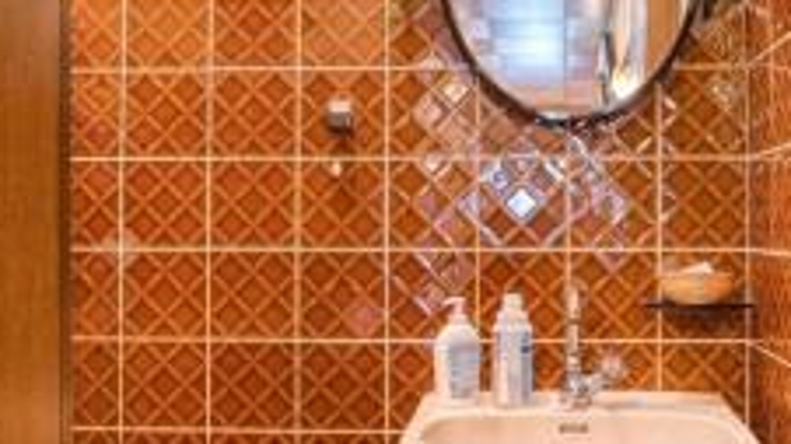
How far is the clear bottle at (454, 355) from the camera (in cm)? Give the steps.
Edges: (457, 296), (457, 400)
Physical size: about 18.6 cm
Apparent size = 400 - 296 = 104 px
Focal length: about 1010 px
Distance from the camera = focal length * physical size / apparent size = 1010 * 18.6 / 104 = 180.6 cm
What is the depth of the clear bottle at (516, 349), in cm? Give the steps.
Edges: (514, 291), (513, 406)
Physical size: about 20.5 cm
Apparent size = sqrt((514 - 513)^2 + (406 - 291)^2) = 115 px
Distance from the camera = focal length * physical size / apparent size = 1010 * 20.5 / 115 = 180.0 cm
